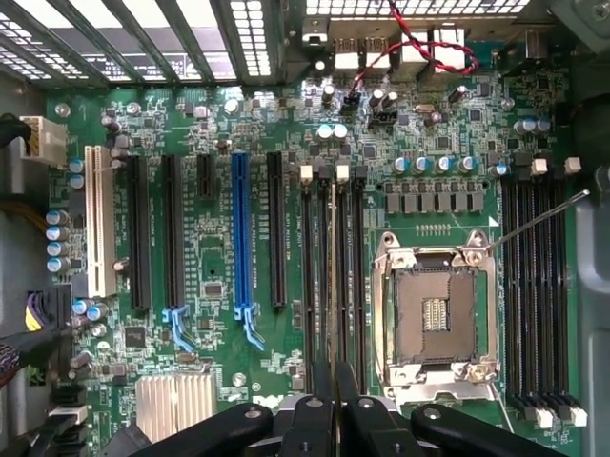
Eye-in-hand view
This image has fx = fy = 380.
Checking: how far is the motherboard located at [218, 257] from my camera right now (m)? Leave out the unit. 0.227
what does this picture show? a top-down view of a green computer motherboard inside a metal case, with a black gripper reaching in from the bottom edge.
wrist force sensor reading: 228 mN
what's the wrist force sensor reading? the wrist force sensor reads 228 mN.
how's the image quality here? bright and mostly clear
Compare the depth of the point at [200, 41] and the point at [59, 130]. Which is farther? point at [59, 130]
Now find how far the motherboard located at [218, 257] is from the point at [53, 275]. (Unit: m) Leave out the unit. 0.099
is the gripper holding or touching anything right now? there's a thin, light-coloured strip between its fingers, but it's hard to tell if it's being held or is part of the gripper.
